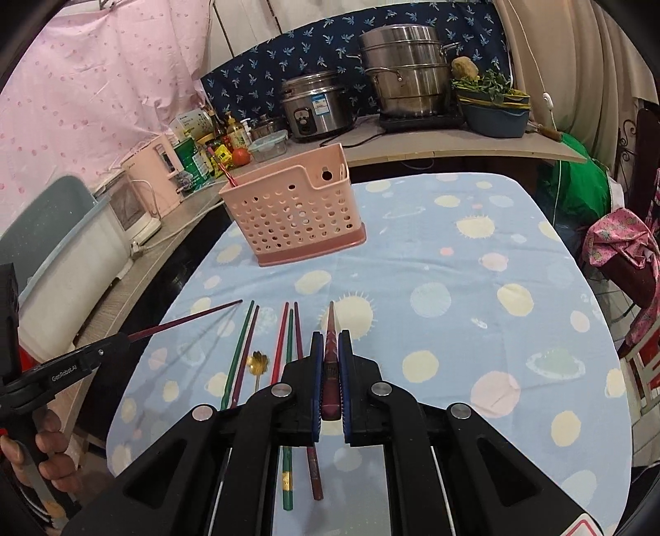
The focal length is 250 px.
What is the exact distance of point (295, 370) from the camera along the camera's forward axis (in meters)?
0.09

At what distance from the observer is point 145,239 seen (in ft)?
1.82

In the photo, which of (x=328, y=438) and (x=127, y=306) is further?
(x=127, y=306)

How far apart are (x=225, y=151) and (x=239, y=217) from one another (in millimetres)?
781

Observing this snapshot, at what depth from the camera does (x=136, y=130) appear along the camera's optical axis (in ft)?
2.08

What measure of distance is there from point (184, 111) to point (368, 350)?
1.34 metres

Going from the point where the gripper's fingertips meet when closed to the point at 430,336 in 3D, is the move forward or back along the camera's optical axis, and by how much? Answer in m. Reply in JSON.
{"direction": "forward", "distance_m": 0.113}

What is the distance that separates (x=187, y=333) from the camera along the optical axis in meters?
0.36

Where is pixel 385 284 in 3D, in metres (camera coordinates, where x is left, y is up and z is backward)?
(-0.066, -0.009, -0.312)

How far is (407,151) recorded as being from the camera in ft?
1.83

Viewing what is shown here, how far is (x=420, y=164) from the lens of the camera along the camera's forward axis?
0.59 m

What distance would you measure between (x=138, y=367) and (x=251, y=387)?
0.839ft

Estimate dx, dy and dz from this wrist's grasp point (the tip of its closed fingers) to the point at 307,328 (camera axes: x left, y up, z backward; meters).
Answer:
(0.030, -0.025, -0.169)

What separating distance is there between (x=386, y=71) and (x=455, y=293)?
0.69 m

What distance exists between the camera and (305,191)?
329 millimetres

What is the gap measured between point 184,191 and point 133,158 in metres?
0.28

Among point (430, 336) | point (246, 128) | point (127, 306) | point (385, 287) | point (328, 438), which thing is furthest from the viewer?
point (246, 128)

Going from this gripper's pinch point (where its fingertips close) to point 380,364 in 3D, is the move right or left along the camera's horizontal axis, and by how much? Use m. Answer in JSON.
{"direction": "right", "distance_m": 0.047}

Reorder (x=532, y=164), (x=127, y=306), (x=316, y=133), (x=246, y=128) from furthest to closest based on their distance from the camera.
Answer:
1. (x=246, y=128)
2. (x=316, y=133)
3. (x=532, y=164)
4. (x=127, y=306)

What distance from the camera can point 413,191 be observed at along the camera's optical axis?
0.46 m

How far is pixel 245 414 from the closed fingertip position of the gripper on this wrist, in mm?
73

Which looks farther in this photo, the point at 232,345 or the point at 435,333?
the point at 232,345

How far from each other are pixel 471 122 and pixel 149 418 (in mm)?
1004

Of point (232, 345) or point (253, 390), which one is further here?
point (232, 345)

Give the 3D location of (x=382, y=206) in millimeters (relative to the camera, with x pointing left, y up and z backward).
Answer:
(-93, 129, -449)

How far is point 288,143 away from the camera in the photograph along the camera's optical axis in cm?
94.8

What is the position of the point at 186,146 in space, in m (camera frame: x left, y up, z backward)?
(0.514, 0.464, -0.712)
